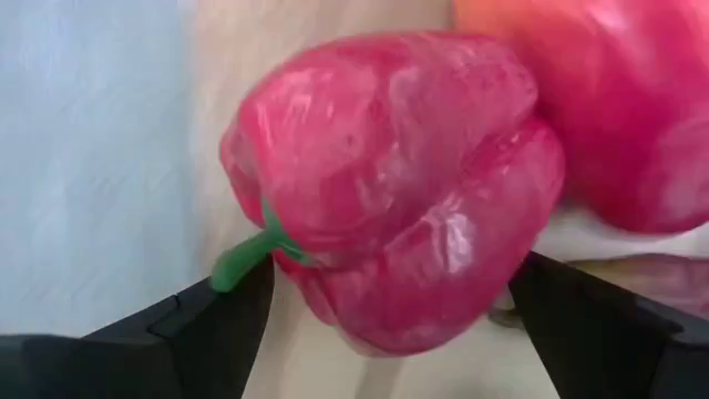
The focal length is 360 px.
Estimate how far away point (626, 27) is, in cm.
9.4
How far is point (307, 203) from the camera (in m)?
0.070
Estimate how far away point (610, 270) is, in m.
0.135
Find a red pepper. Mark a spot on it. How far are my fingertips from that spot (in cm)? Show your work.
Where the fingertips would meet: at (391, 266), depth ≈ 11.0 cm
Red pepper: at (394, 154), depth ≈ 7.0 cm
Ahead = object depth - fingertip depth = 7.0 - 11.0 = -4.0 cm
Right of the fingertips ≈ -0.3 cm
Down from the fingertips ≈ -2.8 cm
Distance = sqrt(ahead^2 + right^2 + down^2) = sqrt((-4.0)^2 + (-0.3)^2 + (-2.8)^2) = 4.9 cm
